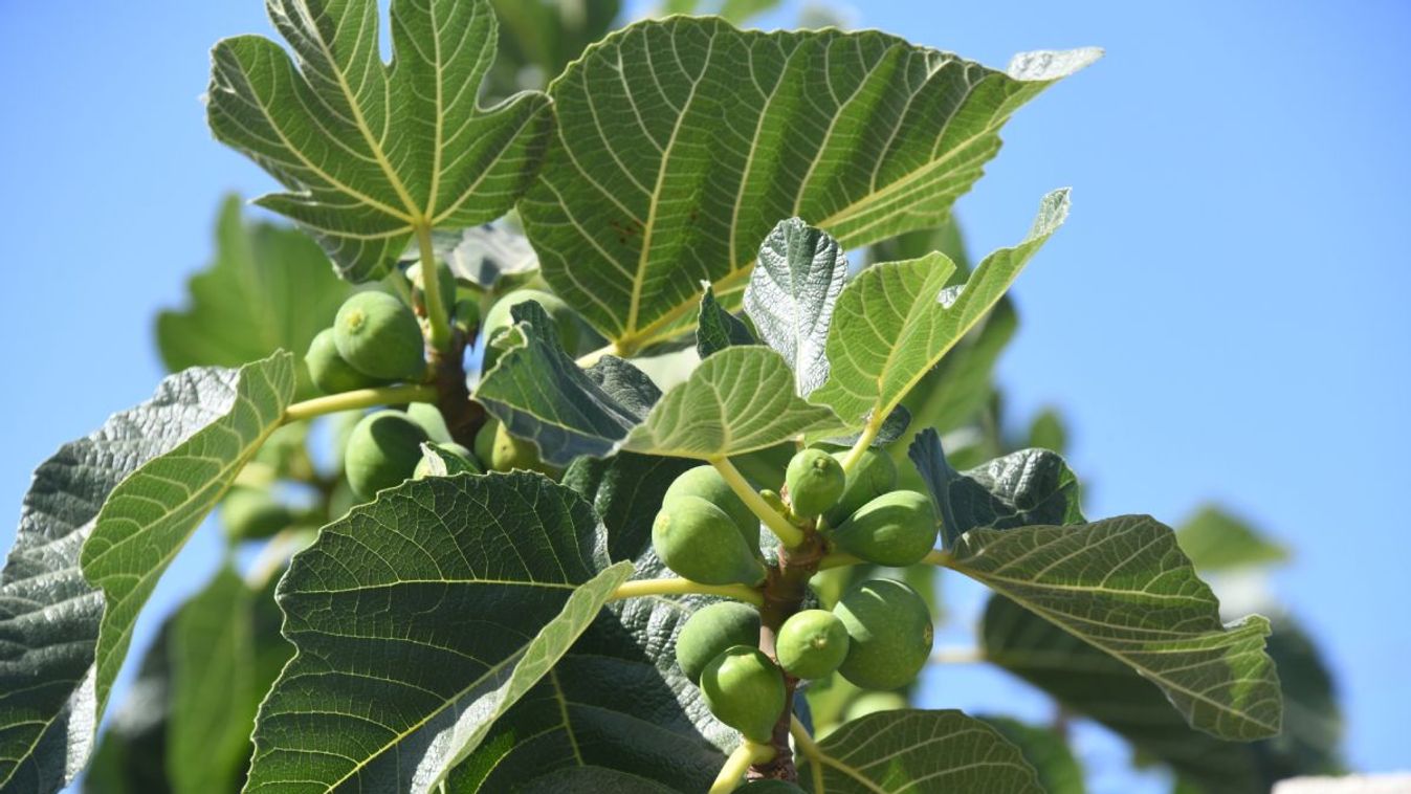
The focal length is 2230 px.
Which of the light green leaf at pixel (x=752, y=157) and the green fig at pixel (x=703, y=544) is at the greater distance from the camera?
light green leaf
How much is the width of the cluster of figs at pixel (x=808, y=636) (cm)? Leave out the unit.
8.7
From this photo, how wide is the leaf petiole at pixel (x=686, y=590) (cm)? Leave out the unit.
0.4
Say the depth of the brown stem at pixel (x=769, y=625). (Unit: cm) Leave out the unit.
68.4
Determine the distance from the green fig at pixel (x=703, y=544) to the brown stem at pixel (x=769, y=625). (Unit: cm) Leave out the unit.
4.5
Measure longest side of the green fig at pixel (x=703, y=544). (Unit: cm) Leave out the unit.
3.7
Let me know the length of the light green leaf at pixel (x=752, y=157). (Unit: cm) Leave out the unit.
22.2
